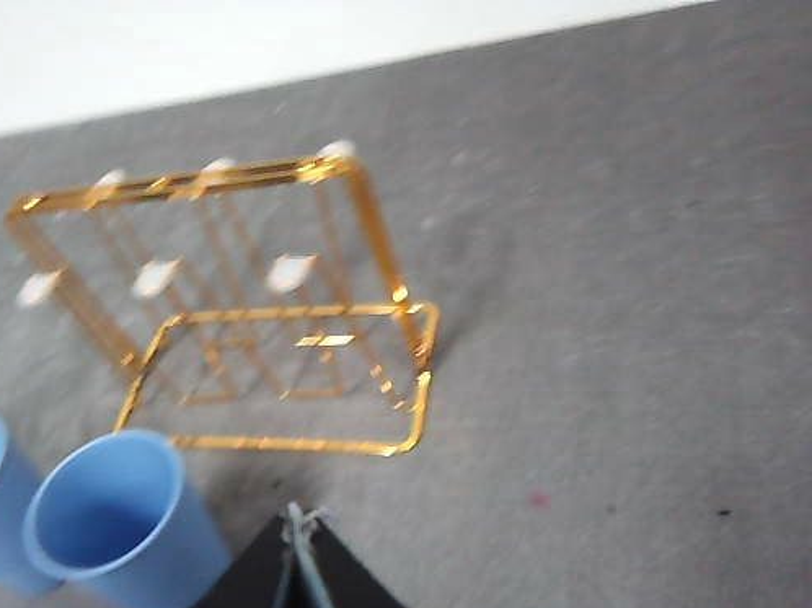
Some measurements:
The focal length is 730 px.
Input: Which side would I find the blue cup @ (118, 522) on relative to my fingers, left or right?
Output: left
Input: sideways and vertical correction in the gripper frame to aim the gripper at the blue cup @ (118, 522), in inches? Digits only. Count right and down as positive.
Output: (-4.2, 6.1)
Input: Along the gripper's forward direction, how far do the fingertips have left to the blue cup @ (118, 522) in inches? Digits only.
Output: 10.1
